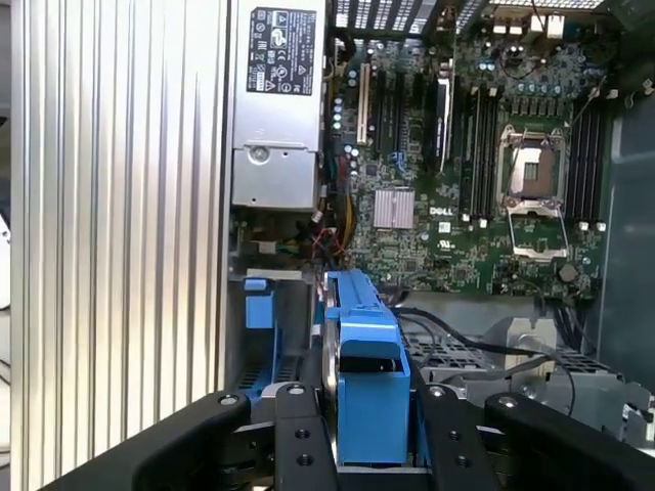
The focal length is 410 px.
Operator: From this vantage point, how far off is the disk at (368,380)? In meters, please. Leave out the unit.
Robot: 0.115
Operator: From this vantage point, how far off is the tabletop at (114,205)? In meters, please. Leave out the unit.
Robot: 0.476
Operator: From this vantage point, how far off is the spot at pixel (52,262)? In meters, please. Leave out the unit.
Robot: 0.479
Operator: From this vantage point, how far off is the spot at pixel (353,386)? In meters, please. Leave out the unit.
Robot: 0.114
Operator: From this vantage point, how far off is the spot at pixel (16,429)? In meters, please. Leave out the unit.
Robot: 0.489
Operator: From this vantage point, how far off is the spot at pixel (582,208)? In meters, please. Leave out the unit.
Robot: 0.458
